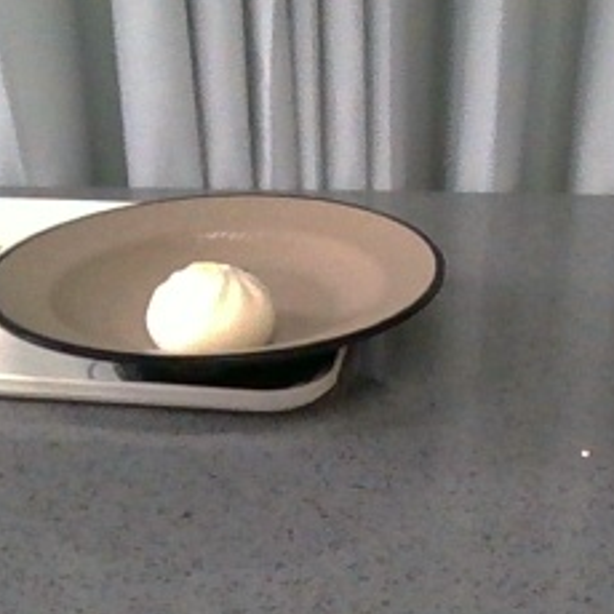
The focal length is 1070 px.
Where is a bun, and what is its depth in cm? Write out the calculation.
Pixel: (212, 302)
Opposite edges: (148, 308), (273, 308)
Size in pixels = 273 − 148 = 125 px
Actual size ≈ 5.6 cm
Distance from the camera = focal length × actual size ÷ size in pixels = 1070 × 5.6 ÷ 125 = 47.9 cm
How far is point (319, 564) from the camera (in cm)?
39.3
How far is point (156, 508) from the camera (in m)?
0.42
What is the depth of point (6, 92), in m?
0.77
